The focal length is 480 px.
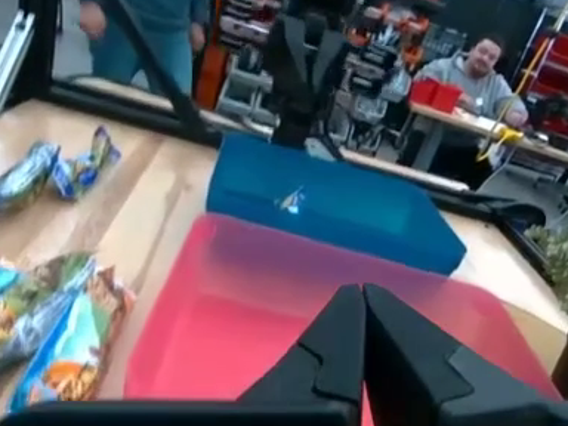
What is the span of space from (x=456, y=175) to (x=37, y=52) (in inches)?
90.06

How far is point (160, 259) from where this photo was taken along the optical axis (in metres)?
0.415

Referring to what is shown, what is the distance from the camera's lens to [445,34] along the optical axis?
11.896ft

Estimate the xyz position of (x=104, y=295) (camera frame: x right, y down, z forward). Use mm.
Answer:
(-118, 54, 322)

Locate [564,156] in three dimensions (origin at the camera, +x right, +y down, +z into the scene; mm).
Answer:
(1390, -282, 2287)

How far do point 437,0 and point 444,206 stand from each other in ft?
5.266

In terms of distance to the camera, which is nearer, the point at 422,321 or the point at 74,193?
the point at 422,321

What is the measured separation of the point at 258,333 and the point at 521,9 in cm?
406.3

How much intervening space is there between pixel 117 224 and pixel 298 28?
0.810 feet

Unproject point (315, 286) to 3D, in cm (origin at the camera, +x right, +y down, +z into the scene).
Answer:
(2.6, 5.9, 38.8)

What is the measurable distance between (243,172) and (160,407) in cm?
52.5

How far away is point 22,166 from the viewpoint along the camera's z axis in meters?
0.426

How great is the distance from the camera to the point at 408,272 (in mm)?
387

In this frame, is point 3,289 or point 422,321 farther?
point 3,289

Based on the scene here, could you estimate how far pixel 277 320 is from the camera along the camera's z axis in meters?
0.384

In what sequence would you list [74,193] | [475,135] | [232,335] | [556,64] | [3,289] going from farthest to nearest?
[556,64], [475,135], [74,193], [232,335], [3,289]

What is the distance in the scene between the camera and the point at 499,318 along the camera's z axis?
0.359 m

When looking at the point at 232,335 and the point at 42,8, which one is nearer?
the point at 232,335

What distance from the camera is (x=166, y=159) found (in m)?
0.603

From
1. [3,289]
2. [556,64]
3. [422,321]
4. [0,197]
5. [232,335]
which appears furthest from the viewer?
[556,64]

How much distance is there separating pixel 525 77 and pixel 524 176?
771 mm

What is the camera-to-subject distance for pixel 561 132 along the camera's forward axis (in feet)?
8.560

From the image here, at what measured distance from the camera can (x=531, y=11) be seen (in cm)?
357.9
